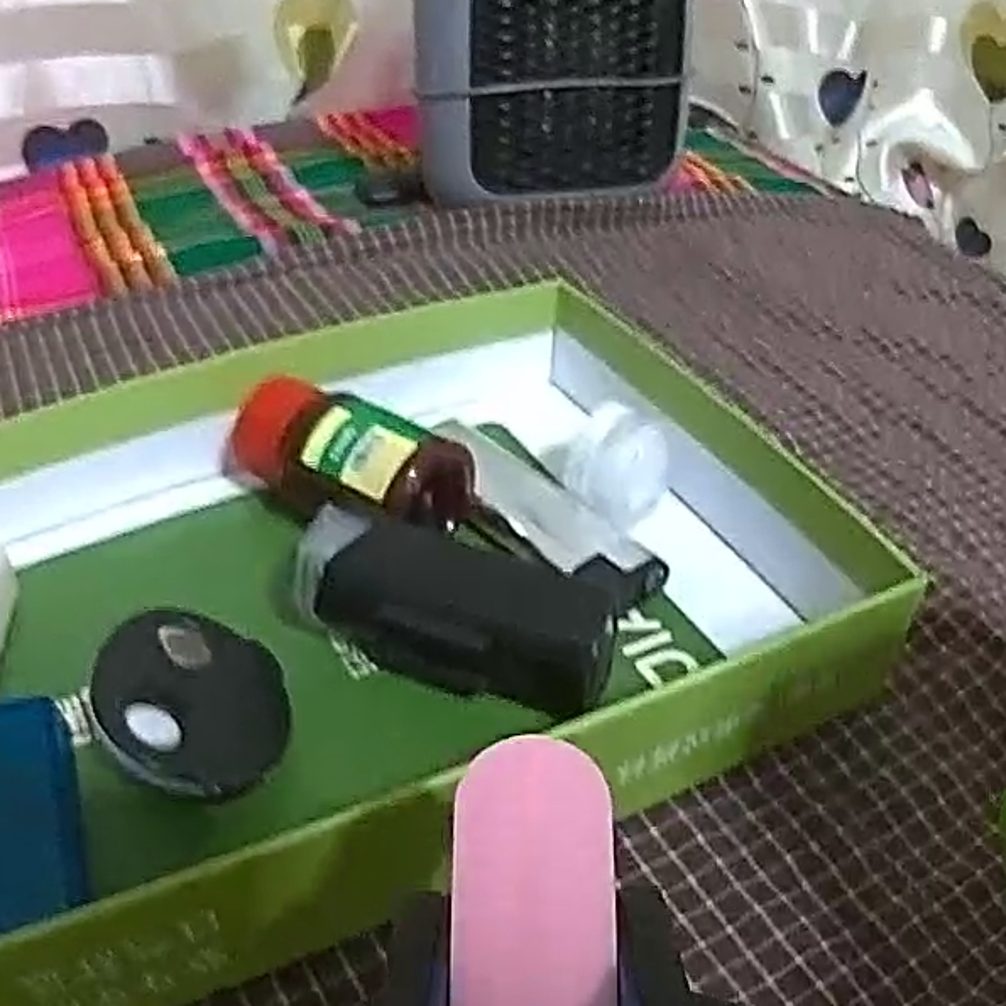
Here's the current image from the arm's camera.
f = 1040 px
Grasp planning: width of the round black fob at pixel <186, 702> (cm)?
4.1 centimeters
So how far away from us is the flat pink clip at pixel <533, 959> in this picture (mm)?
104 millimeters
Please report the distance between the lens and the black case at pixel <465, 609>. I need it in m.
0.204 meters
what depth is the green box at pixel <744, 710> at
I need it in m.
0.195 meters
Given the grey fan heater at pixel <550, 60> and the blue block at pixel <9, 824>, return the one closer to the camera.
the blue block
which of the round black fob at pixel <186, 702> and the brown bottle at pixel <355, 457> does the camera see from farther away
the brown bottle
